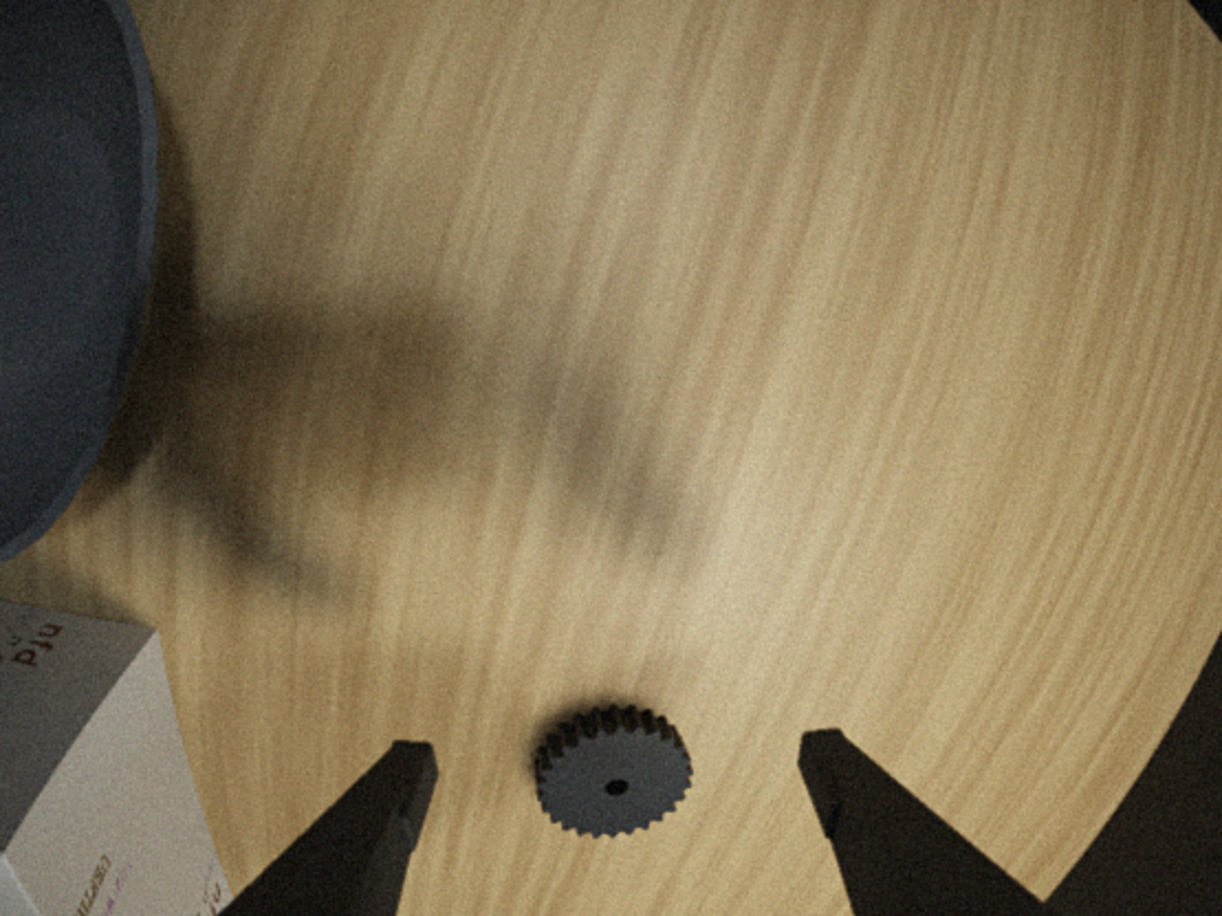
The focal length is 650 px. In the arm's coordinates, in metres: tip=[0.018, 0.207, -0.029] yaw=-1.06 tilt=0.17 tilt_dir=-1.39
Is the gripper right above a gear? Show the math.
Gear: at (606, 756)
Spot straight below the gripper: (585, 639)
Gap right in the image ≈ 0.003 m
Gap up in the image ≈ -0.031 m
Image right, in the arm's axes = (cos(yaw), sin(yaw)) = (cos(-1.06), sin(-1.06)) = (0.489, -0.872)
Image up, in the arm's axes = (-sin(yaw), cos(yaw)) = (0.872, 0.489)
Move = gap right × image right + gap up × image up = 0.003 × (0.489, -0.872) + (-0.031) × (0.872, 0.489) = (-0.026, -0.018) m
Target = tip + move = (0.018, 0.207) + (-0.026, -0.018) = (-0.008, 0.189) m
Distance to move = √((-0.026)² + (-0.018)²) = 0.032 m
Lined up (within 0.02 m)? 0.032 ≥ 0.02, so no
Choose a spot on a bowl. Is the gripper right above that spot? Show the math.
Bowl: at (29, 249)
Spot straight below the gripper: (585, 639)
Gap right in the image ≈ -0.130 m
Gap up in the image ≈ 0.114 m
Image right, in the arm's axes = (cos(yaw), sin(yaw)) = (cos(-1.06), sin(-1.06)) = (0.489, -0.872)
Image up, in the arm's axes = (-sin(yaw), cos(yaw)) = (0.872, 0.489)
Move = gap right × image right + gap up × image up = -0.130 × (0.489, -0.872) + 0.114 × (0.872, 0.489) = (0.036, 0.169) m
Target = tip + move = (0.018, 0.207) + (0.036, 0.169) = (0.054, 0.376) m
Distance to move = √(0.036² + 0.169²) = 0.173 m
Lined up (within 0.02 m)? 0.173 ≥ 0.02, so no
